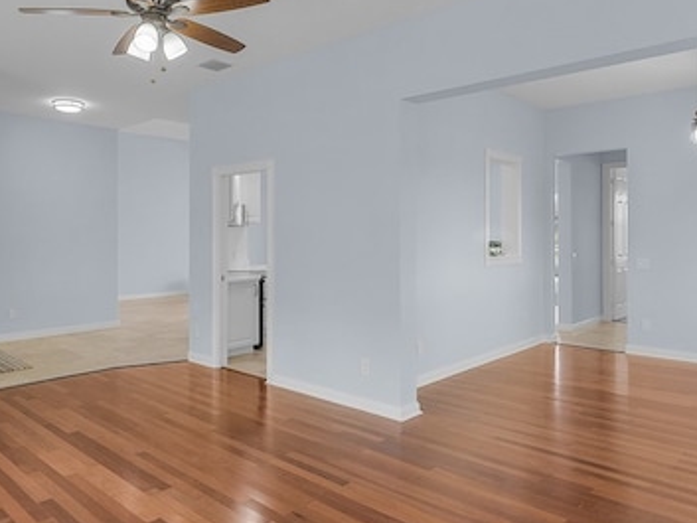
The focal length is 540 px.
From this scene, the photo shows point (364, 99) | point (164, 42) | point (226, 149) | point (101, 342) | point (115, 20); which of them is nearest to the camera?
point (164, 42)

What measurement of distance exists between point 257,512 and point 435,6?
347cm

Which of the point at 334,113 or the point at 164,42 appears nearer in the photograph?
the point at 164,42

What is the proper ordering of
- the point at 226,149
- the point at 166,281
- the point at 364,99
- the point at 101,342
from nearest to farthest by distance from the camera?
the point at 364,99, the point at 226,149, the point at 101,342, the point at 166,281

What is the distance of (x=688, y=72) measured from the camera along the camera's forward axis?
6014 millimetres

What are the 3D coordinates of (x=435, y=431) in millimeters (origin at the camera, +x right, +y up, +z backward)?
(584, -1213, -4131)

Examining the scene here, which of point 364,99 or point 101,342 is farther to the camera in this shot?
point 101,342

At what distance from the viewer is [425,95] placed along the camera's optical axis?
13.7 feet

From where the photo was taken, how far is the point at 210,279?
223 inches

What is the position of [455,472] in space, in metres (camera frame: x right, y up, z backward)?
(0.60, -1.24, -3.43)

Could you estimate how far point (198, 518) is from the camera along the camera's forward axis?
268cm

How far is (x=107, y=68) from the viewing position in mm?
4858

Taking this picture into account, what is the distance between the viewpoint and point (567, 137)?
7.45 metres

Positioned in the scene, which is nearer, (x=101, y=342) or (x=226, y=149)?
(x=226, y=149)

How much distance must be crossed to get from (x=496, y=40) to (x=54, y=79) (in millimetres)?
4285

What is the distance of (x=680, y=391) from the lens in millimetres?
5395

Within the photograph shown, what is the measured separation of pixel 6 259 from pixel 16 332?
1007 millimetres

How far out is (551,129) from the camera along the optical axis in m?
7.58

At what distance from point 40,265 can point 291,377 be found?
4399 mm

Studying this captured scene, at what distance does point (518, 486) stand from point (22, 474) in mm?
2835

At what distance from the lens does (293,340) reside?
500 centimetres

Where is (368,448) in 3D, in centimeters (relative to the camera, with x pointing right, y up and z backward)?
(10, -123, -372)

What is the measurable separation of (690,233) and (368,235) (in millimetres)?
4211
